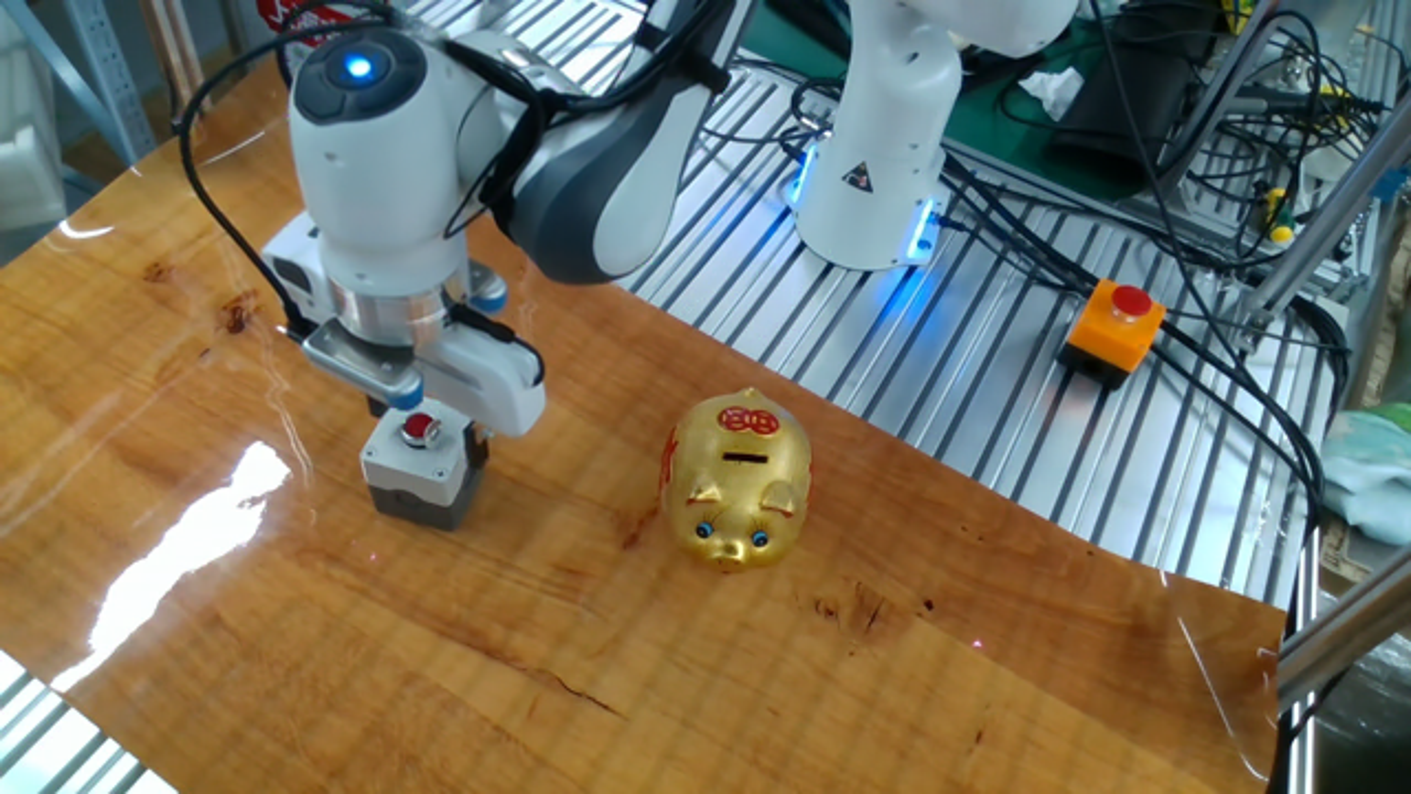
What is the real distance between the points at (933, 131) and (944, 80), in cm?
5.4
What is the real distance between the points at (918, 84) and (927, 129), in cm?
5.3
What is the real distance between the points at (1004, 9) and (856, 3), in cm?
15.3
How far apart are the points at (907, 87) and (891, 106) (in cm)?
2.5
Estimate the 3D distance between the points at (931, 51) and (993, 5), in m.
0.127
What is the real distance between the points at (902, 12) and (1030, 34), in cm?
13.8
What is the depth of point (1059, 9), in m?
0.834
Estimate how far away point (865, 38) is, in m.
0.943
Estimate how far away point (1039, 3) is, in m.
0.823
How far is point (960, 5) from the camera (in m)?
0.851
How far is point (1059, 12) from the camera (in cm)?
83.5
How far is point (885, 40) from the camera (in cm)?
94.1
